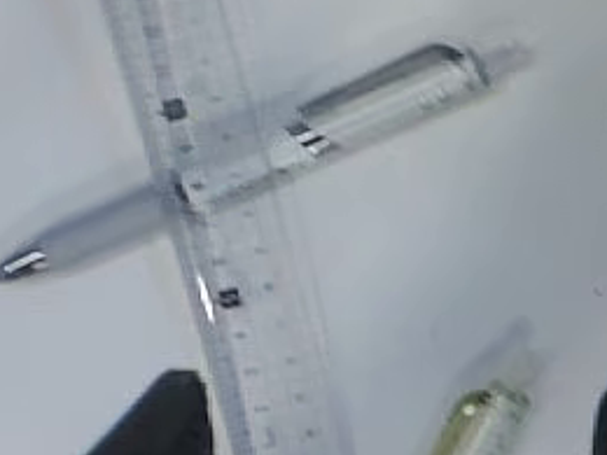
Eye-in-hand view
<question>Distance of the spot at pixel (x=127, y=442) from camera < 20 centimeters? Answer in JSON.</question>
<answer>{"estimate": true}</answer>
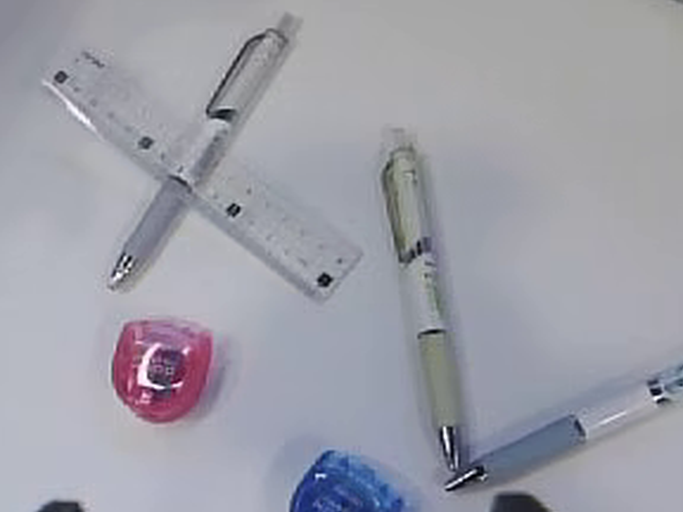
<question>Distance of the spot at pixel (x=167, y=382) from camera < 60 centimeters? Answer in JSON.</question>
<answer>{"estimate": true}</answer>
